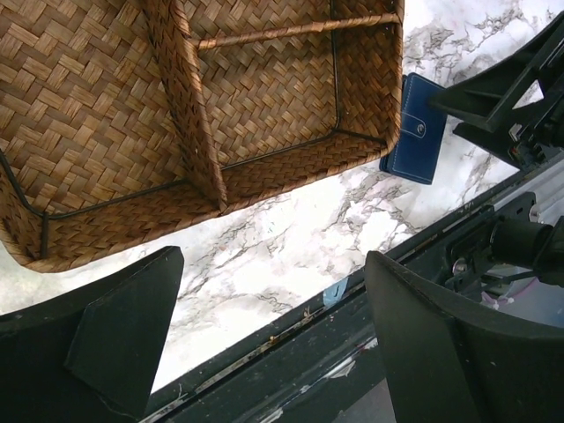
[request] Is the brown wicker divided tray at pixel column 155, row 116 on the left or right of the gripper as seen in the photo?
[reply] left
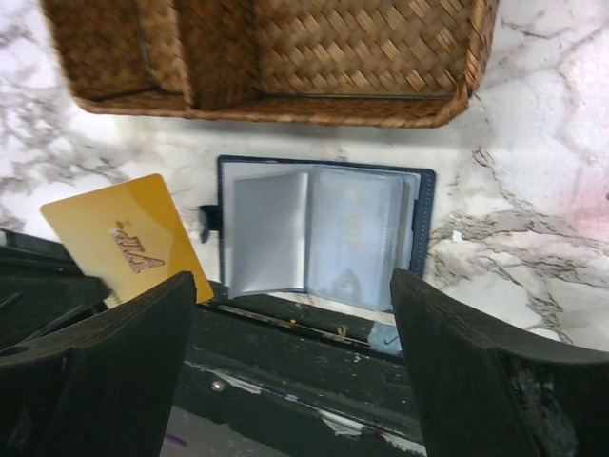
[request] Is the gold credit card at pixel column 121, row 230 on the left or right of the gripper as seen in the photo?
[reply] left
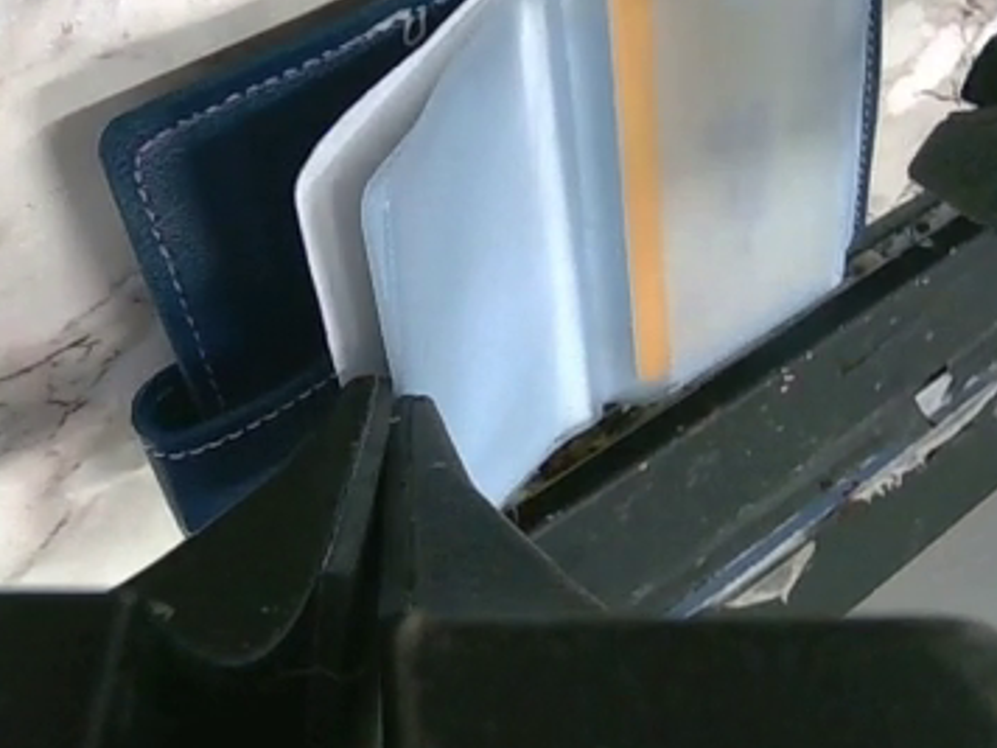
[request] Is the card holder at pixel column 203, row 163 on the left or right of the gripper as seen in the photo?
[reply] left
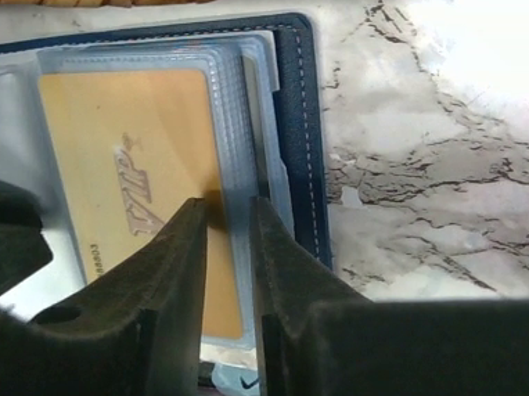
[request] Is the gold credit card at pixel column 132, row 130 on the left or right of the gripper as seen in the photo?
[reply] left
